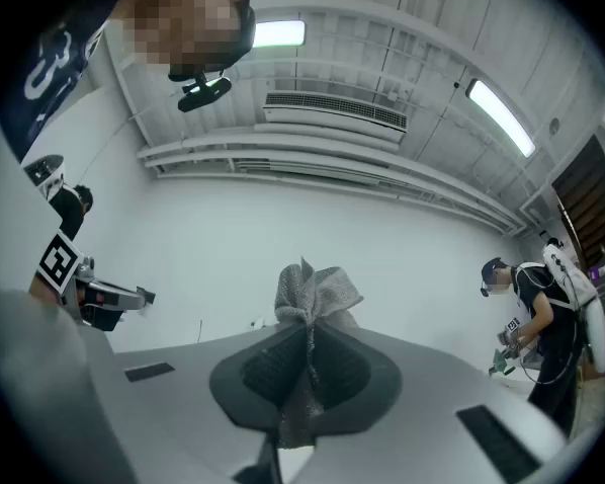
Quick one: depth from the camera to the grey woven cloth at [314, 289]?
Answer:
about 0.118 meters
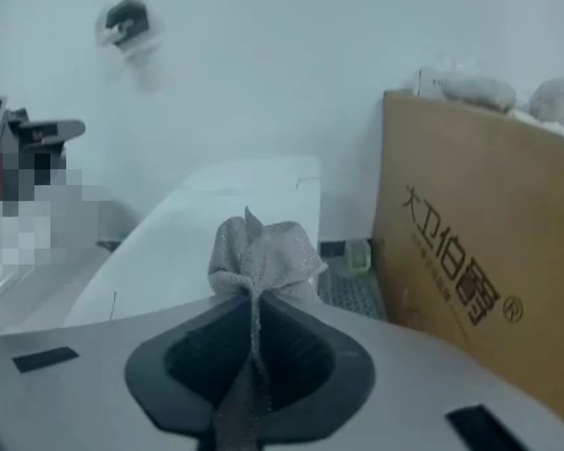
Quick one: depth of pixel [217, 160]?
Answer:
about 0.713 meters
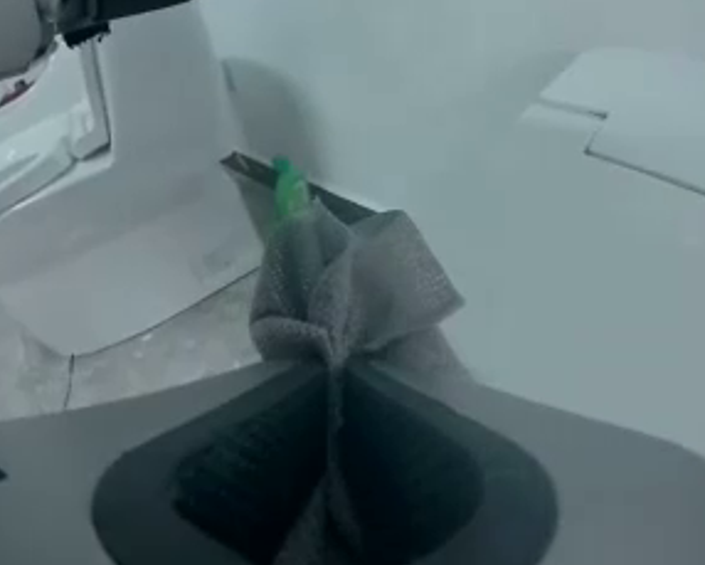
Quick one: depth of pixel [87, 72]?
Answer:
about 0.433 meters
